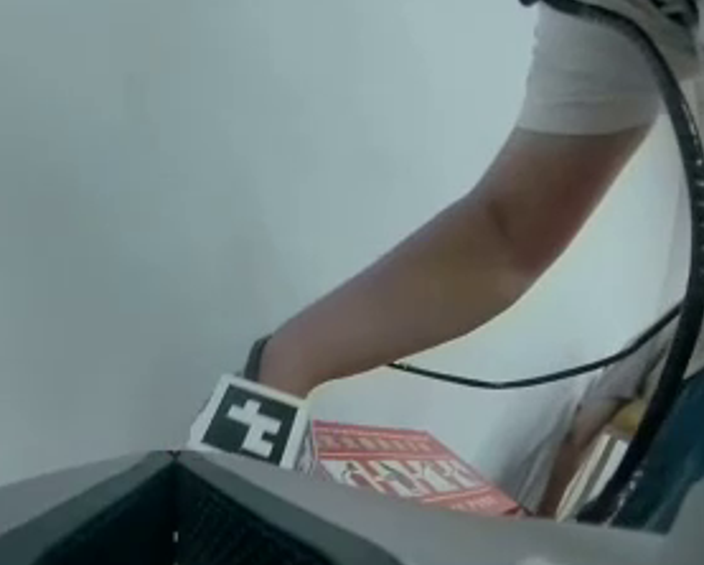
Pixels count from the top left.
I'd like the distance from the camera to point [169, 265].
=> 30.9cm
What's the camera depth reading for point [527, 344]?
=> 76.2cm
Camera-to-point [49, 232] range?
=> 23.7cm
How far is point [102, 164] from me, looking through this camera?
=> 25.5cm
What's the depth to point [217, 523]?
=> 8.1cm
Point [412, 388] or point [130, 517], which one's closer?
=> point [130, 517]
